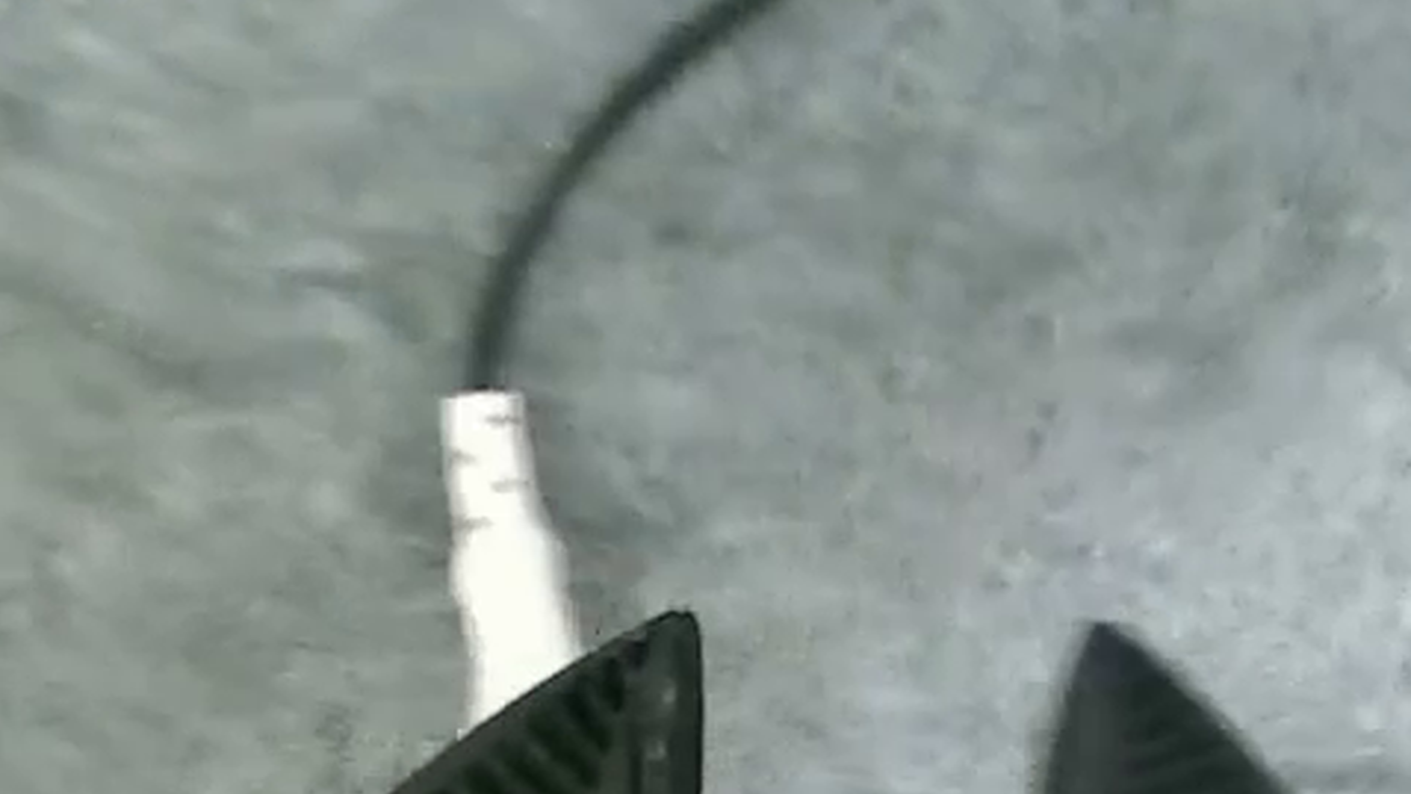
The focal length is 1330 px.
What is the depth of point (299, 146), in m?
0.14
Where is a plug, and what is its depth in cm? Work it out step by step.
Pixel: (500, 535)
Edge pixels: (451, 560), (562, 547)
Apparent size = sqrt((562 - 451)^2 + (560 - 547)^2) = 112 px
True size ≈ 1.3 cm
Distance = focal length * true size / apparent size = 1330 * 1.3 / 112 = 15.4 cm
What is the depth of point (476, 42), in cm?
14.4
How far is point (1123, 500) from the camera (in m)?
0.18
